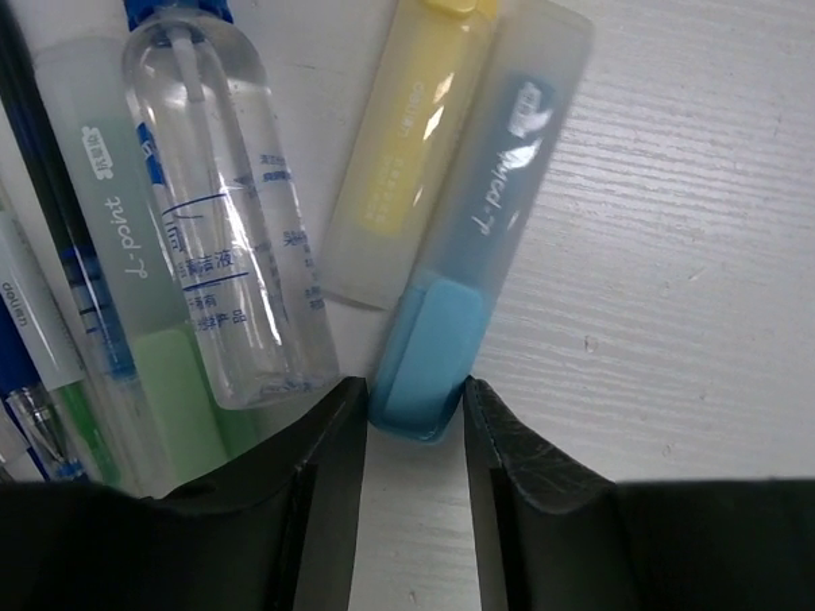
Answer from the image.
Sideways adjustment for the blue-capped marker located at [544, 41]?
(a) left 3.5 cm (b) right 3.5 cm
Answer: (b)
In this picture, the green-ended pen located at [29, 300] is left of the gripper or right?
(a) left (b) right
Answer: (a)
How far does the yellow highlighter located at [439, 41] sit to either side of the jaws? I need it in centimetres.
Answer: right 0.7 cm
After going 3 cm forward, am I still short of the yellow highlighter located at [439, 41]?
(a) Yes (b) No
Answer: (a)
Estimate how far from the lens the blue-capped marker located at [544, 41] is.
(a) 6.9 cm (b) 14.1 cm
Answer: (b)
